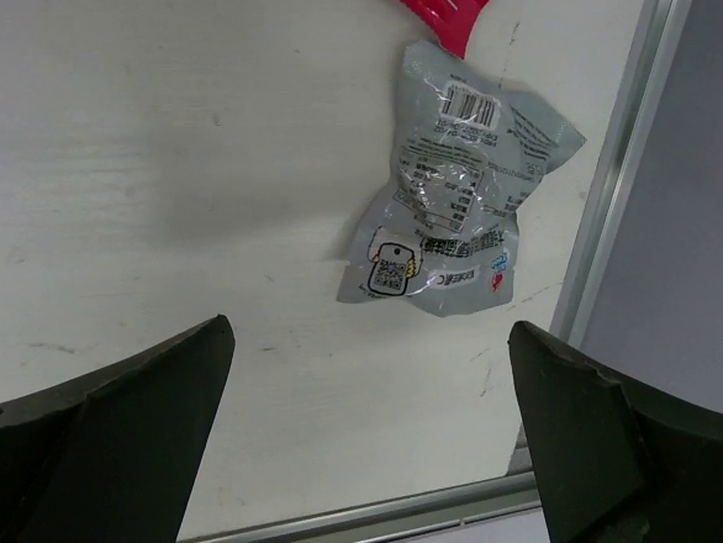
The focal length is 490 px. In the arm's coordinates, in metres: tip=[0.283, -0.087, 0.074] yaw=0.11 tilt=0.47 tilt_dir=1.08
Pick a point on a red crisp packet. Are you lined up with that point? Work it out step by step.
Red crisp packet: pixel (448, 0)
Where the gripper would land: (341, 261)
Offset right in the image ≈ 0.040 m
Offset up in the image ≈ 0.090 m
Image right, in the arm's axes = (cos(yaw), sin(yaw)) = (cos(0.11), sin(0.11)) = (0.994, 0.110)
Image up, in the arm's axes = (-sin(yaw), cos(yaw)) = (-0.110, 0.994)
Move = offset right * image right + offset up * image up = 0.040 * (0.994, 0.110) + 0.090 * (-0.110, 0.994) = (0.030, 0.094) m
Goal = tip + move = (0.283, -0.087) + (0.030, 0.094) = (0.313, 0.007) m
Distance to move = sqrt(0.030^2 + 0.094^2) = 0.099 m
Lined up (within 0.02 m)? 0.099 >= 0.02, so no
